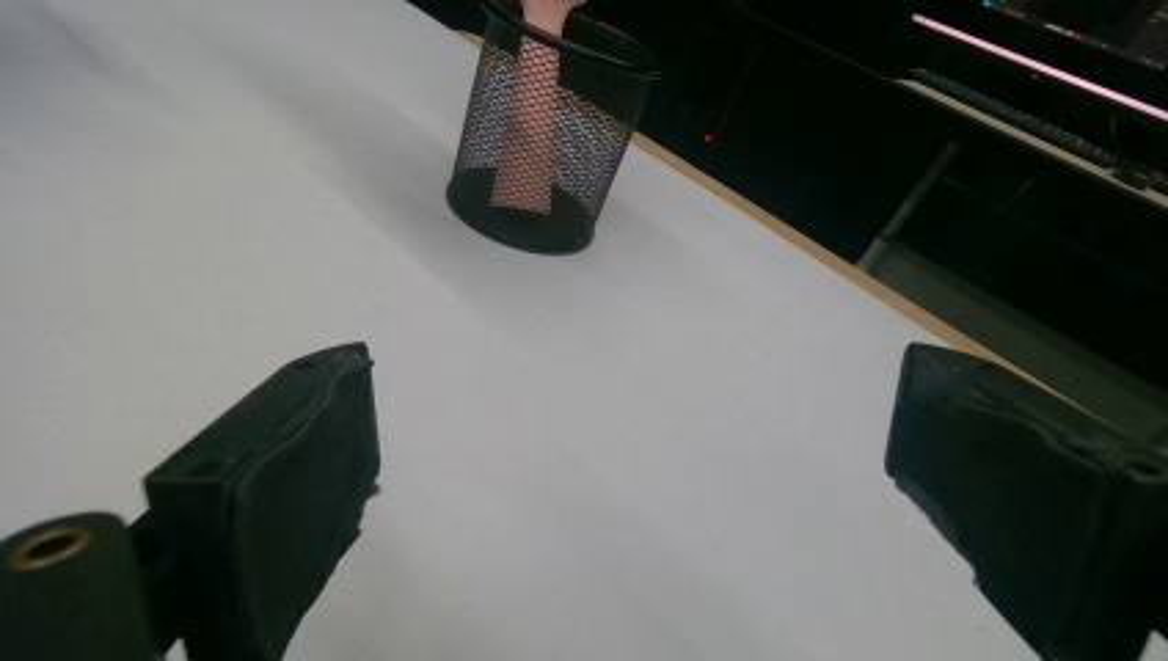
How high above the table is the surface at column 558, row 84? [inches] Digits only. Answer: 3.2
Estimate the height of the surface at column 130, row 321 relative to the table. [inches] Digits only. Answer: 0.0
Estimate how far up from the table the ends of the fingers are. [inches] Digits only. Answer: 3.1
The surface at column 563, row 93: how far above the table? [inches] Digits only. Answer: 3.1
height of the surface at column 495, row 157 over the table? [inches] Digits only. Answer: 1.5
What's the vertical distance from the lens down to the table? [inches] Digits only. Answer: 5.7
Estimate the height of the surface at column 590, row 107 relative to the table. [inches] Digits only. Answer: 3.0
